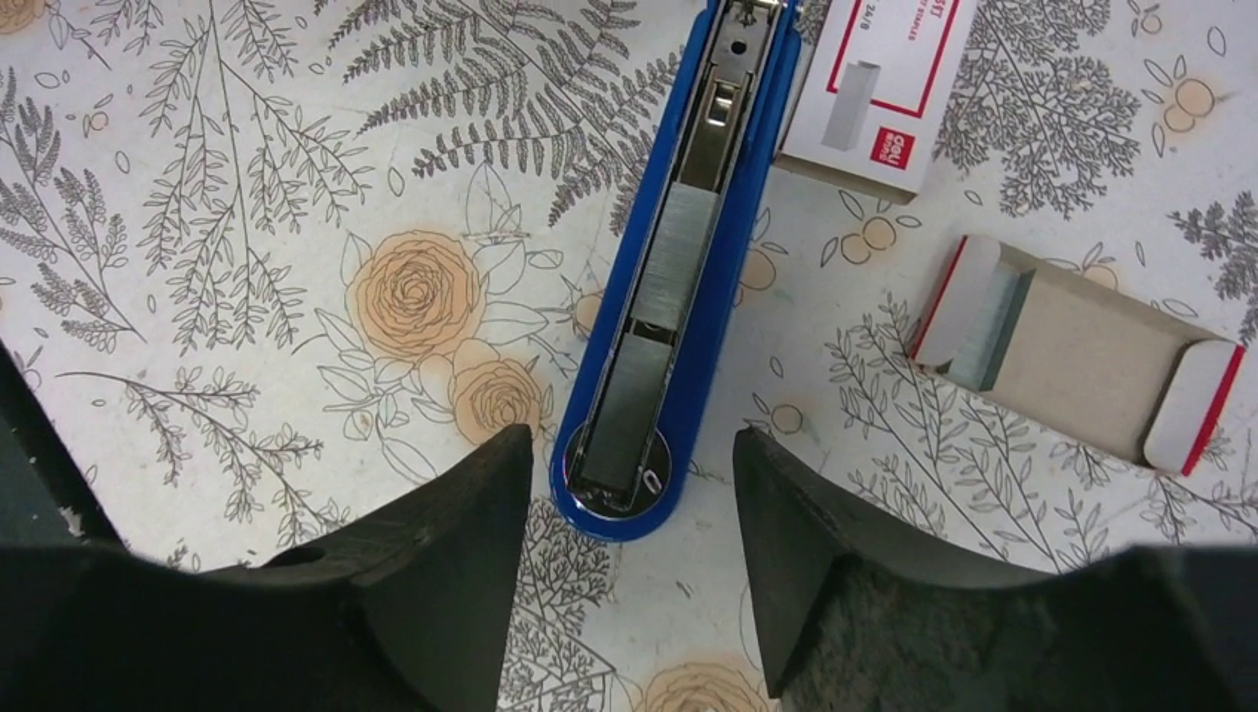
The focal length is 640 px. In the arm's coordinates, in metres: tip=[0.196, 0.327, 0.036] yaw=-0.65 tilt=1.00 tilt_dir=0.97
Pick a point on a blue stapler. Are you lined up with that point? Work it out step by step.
Blue stapler: at (649, 367)
Spot straight below the gripper: (631, 442)
Error right in the image ≈ 0.004 m
Error up in the image ≈ 0.018 m
Image right, in the arm's axes = (cos(yaw), sin(yaw)) = (cos(-0.65), sin(-0.65)) = (0.796, -0.605)
Image up, in the arm's axes = (-sin(yaw), cos(yaw)) = (0.605, 0.796)
Move = error right · image right + error up · image up = 0.004 · (0.796, -0.605) + 0.018 · (0.605, 0.796) = (0.014, 0.012) m
New position = tip + move = (0.196, 0.327) + (0.014, 0.012) = (0.210, 0.339) m
Distance to move = √(0.014² + 0.012²) = 0.018 m
Lined up (within 0.02 m)? 0.018 < 0.02, so yes
